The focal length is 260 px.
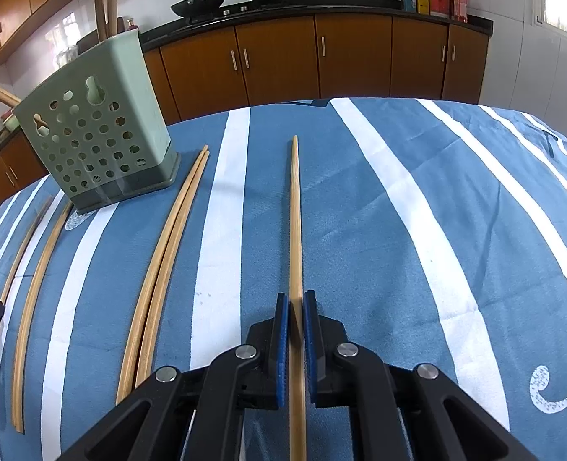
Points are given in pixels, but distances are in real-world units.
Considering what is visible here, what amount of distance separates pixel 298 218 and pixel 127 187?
0.162 metres

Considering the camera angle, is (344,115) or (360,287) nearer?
(360,287)

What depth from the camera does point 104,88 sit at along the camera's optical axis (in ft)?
0.435

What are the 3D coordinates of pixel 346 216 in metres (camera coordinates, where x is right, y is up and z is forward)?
(0.040, 0.009, 0.161)

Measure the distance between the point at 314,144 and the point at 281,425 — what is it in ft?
0.699

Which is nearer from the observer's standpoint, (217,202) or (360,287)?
(360,287)

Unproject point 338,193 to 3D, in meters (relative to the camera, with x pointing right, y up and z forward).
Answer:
(0.038, 0.026, 0.177)

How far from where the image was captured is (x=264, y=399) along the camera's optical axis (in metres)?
0.063

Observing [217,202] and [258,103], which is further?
[258,103]

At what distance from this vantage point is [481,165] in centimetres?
18.7

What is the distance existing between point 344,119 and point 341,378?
0.256 m

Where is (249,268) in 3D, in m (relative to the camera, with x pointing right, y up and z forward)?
(-0.019, -0.021, 0.145)

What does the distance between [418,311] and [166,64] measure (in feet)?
4.428

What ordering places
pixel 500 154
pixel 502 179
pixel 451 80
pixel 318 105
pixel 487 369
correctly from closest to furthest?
pixel 487 369 → pixel 502 179 → pixel 500 154 → pixel 318 105 → pixel 451 80

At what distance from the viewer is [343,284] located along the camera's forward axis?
130mm

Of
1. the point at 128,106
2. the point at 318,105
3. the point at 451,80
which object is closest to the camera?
the point at 128,106

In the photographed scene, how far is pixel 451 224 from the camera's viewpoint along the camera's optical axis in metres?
0.146

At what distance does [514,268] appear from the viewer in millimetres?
115

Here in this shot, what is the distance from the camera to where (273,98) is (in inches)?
47.17

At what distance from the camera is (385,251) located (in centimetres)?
14.0

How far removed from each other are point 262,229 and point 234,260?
2.8 centimetres

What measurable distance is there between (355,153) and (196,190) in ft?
0.447

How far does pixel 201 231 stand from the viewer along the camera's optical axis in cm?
16.9
